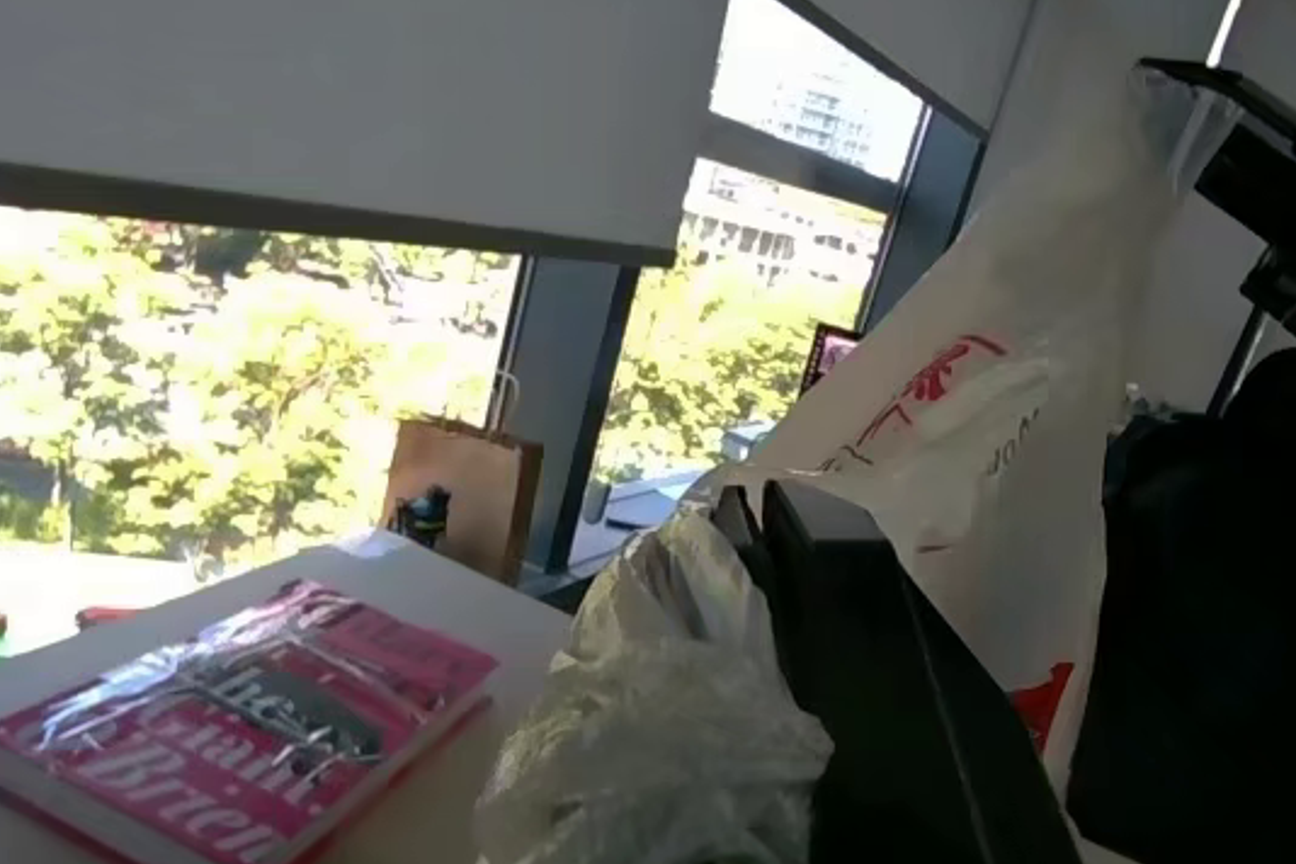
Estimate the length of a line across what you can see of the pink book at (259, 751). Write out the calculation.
True size ≈ 24.2 cm
Endpoints: (80, 836), (473, 650)
Apparent size = √((473 - 80)² + (836 - 650)²) = 435 px
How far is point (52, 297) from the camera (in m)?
0.919
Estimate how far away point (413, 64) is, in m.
0.814
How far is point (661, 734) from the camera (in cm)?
6.6
